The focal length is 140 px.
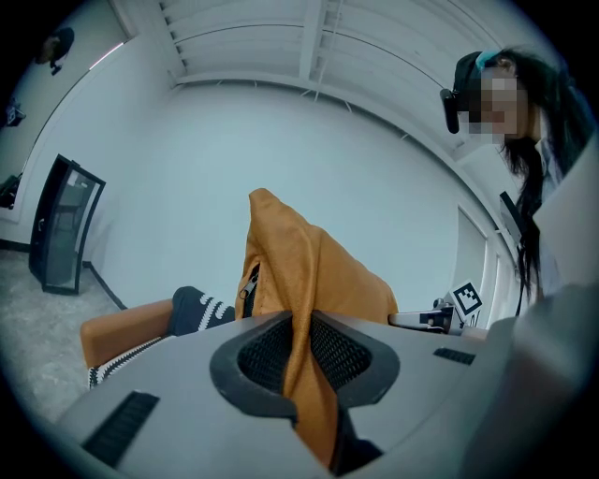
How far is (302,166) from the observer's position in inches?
39.60

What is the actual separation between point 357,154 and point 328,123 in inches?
17.10

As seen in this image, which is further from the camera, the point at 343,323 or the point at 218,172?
the point at 218,172

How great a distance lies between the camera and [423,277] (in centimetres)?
99.5

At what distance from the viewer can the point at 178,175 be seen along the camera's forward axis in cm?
89.3

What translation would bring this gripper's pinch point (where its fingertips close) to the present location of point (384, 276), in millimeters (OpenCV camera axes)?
(631, 215, 844)

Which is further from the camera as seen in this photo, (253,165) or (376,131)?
(376,131)

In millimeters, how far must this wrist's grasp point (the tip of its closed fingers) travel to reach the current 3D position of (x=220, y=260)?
913

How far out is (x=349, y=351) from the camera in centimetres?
6.1

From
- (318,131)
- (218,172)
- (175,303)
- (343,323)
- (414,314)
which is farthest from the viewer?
(318,131)

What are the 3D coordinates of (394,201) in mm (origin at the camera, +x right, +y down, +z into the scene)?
(817, -339, 1056)

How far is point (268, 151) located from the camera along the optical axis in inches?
39.25

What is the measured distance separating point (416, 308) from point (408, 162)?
143.1 centimetres

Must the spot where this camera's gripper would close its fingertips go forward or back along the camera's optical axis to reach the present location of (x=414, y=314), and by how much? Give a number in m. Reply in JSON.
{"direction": "forward", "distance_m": 0.085}

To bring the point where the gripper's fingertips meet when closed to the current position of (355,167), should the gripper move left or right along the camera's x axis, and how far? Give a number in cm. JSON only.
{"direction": "right", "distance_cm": 45.8}

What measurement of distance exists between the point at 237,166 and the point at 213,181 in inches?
8.25

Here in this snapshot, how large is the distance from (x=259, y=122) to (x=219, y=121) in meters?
0.41

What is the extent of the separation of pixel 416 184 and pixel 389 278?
99.4 cm

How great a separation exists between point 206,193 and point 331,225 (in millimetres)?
944

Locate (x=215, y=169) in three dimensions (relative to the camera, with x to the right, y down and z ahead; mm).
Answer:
(-646, -552, 933)

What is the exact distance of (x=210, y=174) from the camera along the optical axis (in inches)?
36.34

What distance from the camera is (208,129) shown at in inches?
38.42

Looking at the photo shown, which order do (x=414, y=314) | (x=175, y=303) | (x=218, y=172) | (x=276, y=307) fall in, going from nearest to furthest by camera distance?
(x=276, y=307) < (x=414, y=314) < (x=175, y=303) < (x=218, y=172)

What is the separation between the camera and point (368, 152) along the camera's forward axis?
3.605 feet

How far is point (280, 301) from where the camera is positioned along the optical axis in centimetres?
10.4

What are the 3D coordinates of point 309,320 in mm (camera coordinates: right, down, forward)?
(7, 59, 96)
